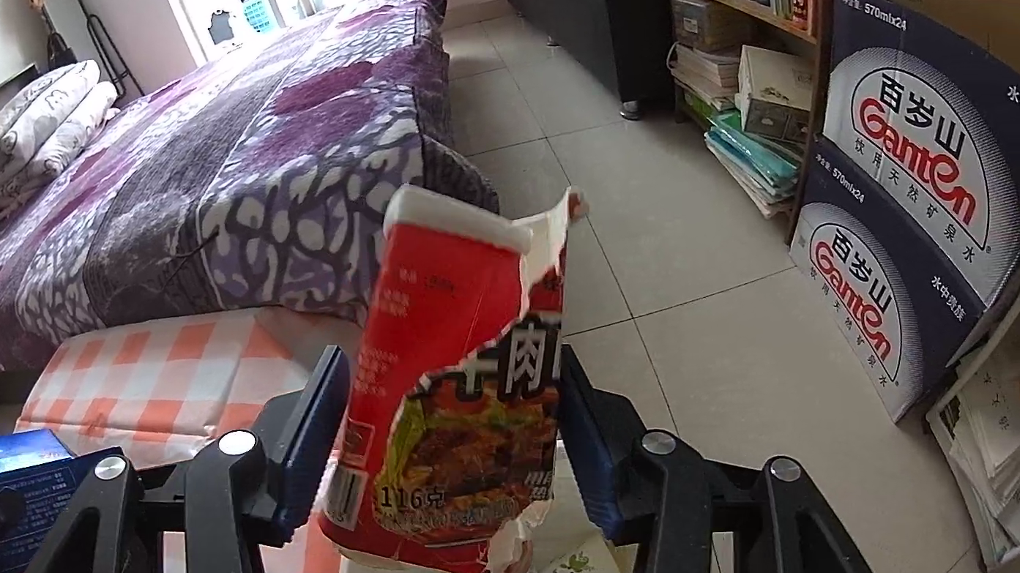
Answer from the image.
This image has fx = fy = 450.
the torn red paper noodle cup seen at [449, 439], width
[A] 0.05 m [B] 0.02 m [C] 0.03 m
A
